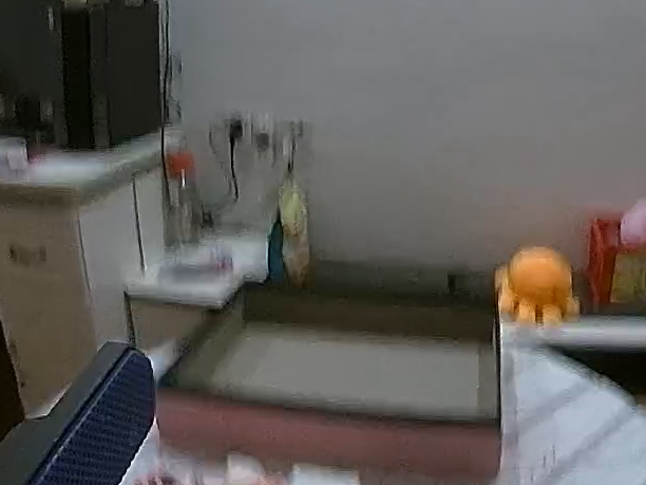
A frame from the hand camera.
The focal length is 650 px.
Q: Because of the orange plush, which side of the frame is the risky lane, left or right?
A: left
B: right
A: B
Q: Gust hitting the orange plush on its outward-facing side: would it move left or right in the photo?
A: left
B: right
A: A
